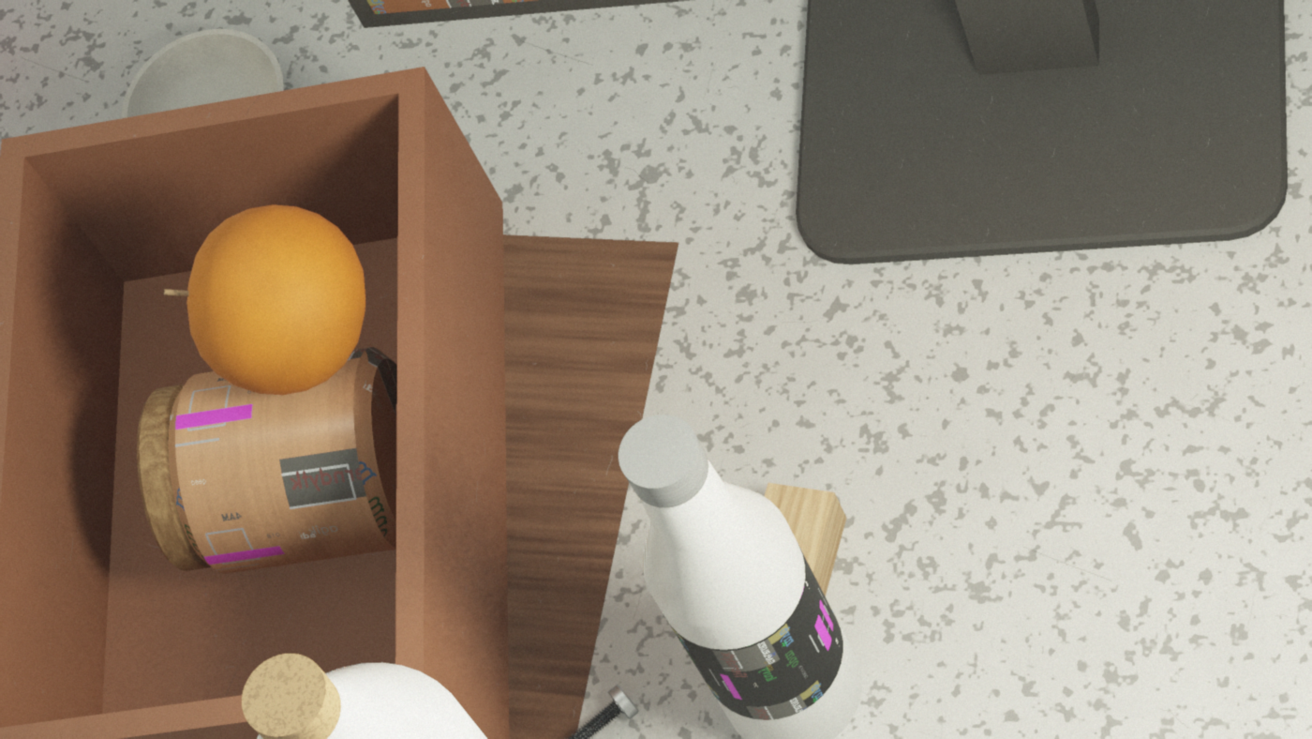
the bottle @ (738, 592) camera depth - 1.29 m
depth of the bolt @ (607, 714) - 1.44 m
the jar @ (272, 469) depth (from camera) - 1.45 m
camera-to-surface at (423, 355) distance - 1.41 m
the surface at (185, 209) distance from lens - 1.56 m
